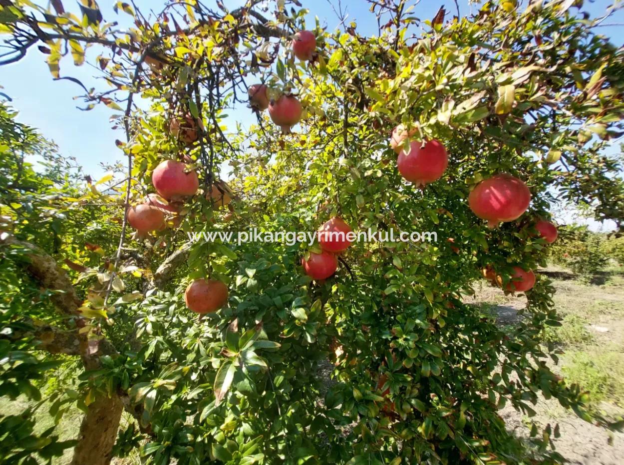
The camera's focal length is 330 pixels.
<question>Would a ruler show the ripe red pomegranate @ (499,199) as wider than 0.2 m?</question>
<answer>no</answer>
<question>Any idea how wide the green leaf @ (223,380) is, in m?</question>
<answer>0.02</answer>
